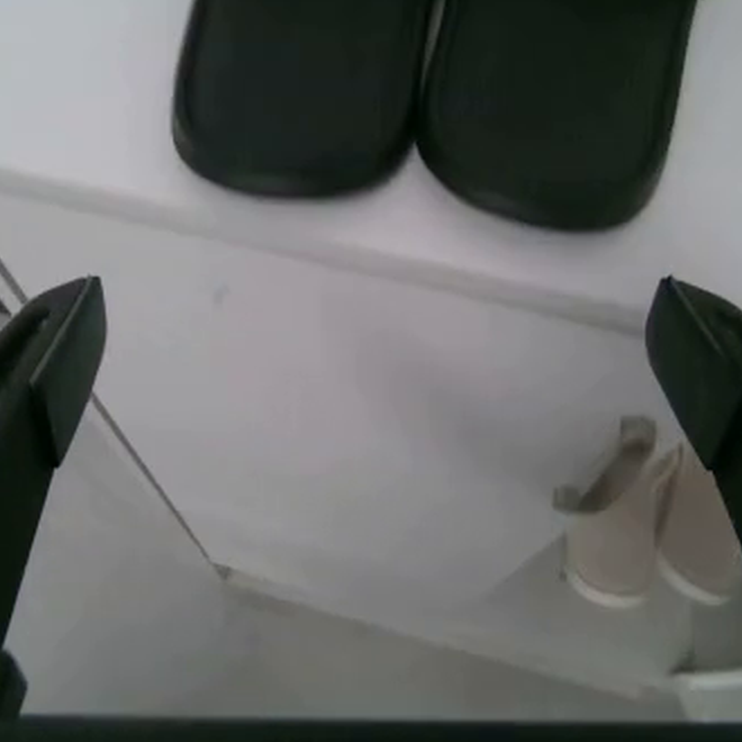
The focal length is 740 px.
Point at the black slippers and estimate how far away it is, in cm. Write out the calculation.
Position in the image: (300, 59)
Edges: (178, 82), (680, 82)
Size in pixels = 680 - 178 = 502 px
Real size ≈ 16.4 cm
Distance from the camera = focal length × real size / size in pixels = 740 × 16.4 / 502 = 24.2 cm
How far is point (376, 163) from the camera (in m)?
0.24
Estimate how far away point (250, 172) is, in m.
0.23
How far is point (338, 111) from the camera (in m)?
0.24
